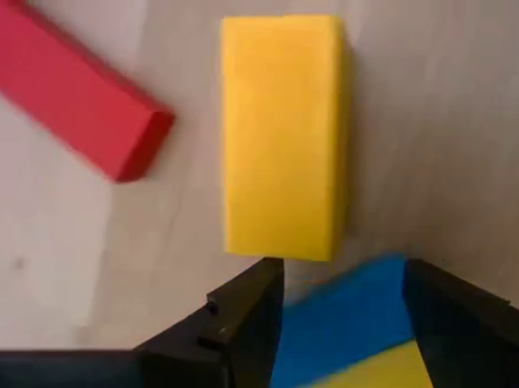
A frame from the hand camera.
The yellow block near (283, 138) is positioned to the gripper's left.
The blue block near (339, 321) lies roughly 1.7 cm from the fingertips.
